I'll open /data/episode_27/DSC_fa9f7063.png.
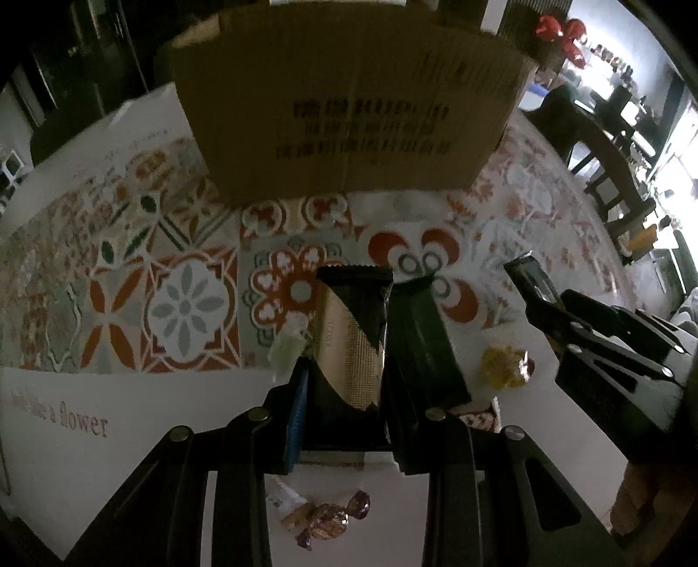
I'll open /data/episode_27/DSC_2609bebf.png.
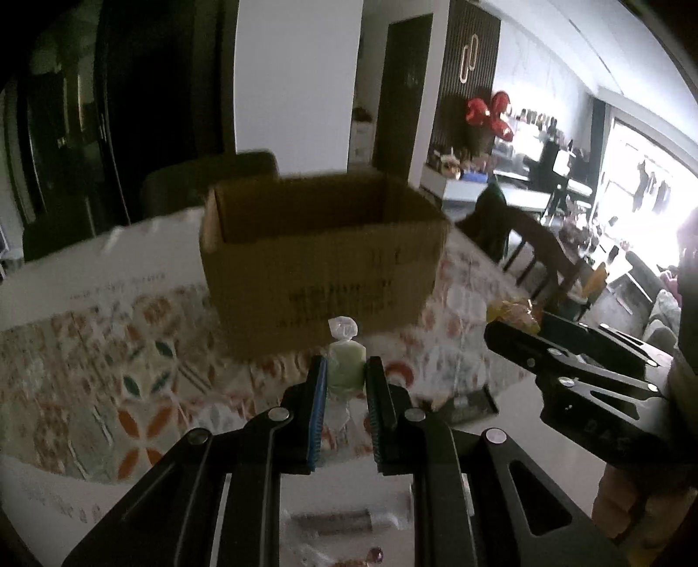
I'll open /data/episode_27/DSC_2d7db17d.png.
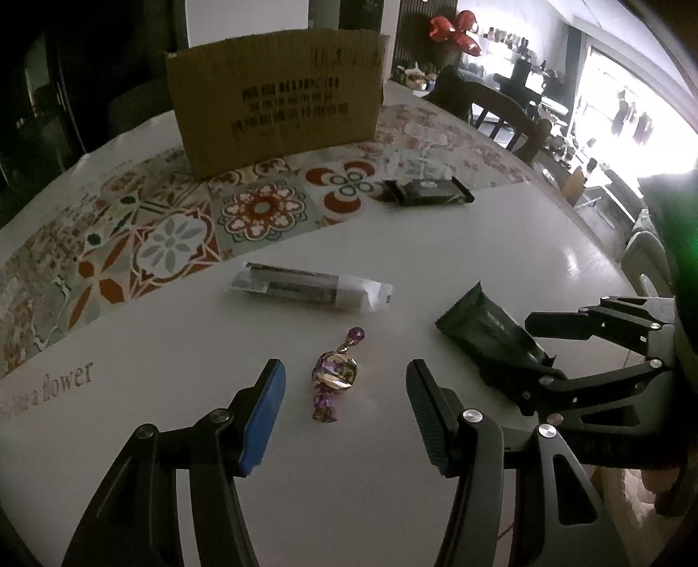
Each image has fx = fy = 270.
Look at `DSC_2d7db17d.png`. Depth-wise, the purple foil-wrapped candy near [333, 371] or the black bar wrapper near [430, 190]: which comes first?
the purple foil-wrapped candy
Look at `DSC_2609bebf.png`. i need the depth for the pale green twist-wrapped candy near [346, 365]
0.119 meters, roughly.
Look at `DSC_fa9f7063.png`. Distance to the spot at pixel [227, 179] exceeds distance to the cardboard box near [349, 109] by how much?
About 0.037 meters further away.
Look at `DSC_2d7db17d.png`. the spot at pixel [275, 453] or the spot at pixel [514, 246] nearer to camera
The spot at pixel [275, 453] is closer.
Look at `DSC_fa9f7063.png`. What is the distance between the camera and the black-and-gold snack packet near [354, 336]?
Its depth is about 0.114 meters.
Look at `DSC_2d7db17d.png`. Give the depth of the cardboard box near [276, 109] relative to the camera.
Roughly 0.217 meters.
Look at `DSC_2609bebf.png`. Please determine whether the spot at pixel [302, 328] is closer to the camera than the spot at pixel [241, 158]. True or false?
true
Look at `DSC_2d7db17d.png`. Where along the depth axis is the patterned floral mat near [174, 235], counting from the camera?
Depth: 0.201 meters.
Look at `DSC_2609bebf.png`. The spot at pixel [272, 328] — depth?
I'd estimate 0.251 meters.
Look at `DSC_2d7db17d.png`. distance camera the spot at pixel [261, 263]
0.188 meters.
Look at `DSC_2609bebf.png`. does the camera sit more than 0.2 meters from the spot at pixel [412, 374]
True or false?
true
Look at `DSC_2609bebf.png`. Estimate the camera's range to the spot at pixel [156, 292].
About 0.342 meters.
